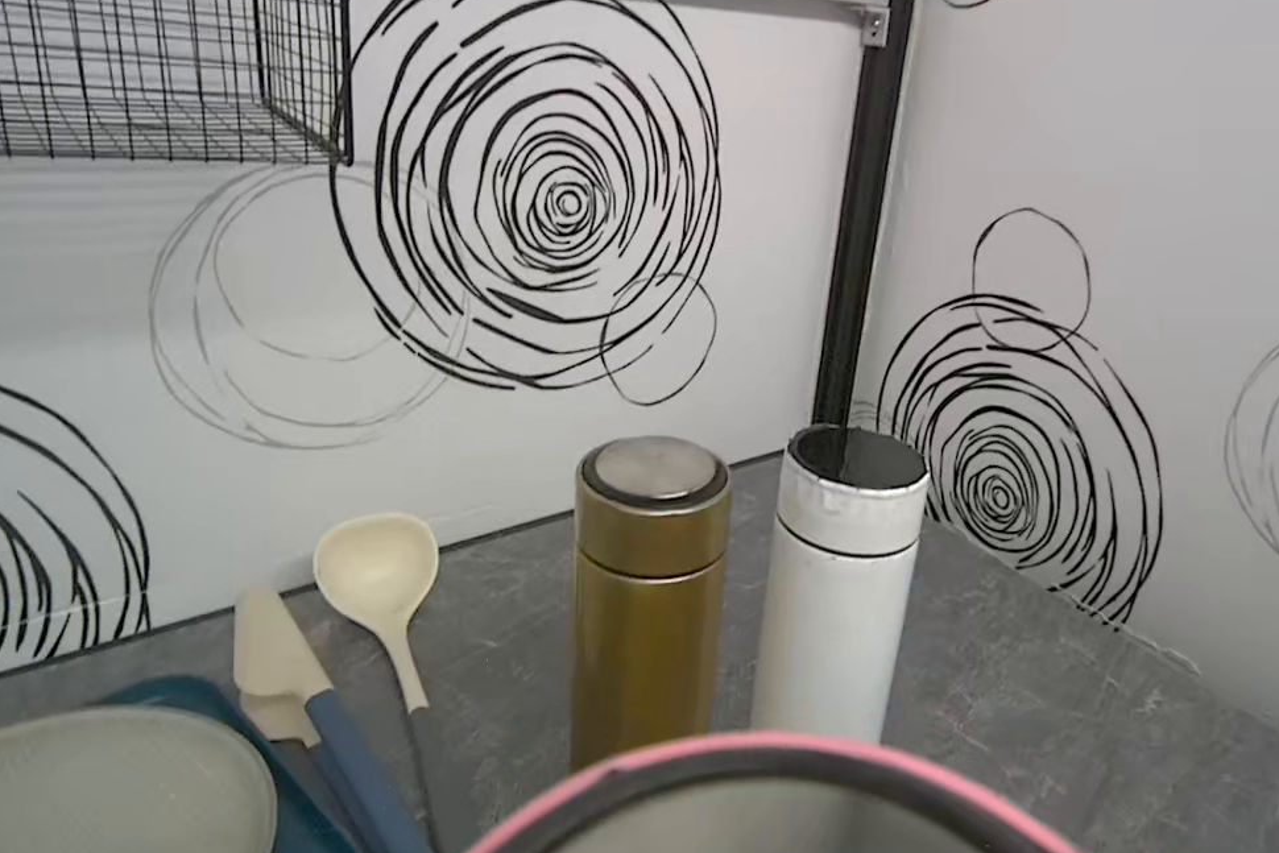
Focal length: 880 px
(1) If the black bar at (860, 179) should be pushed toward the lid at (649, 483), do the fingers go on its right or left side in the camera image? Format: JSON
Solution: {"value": "right"}
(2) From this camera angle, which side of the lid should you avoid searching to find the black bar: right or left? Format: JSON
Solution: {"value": "left"}
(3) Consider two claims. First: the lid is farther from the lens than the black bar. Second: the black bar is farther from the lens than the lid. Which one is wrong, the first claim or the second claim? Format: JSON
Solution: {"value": "the first claim"}
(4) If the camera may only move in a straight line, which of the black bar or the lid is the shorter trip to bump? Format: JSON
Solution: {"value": "the lid"}
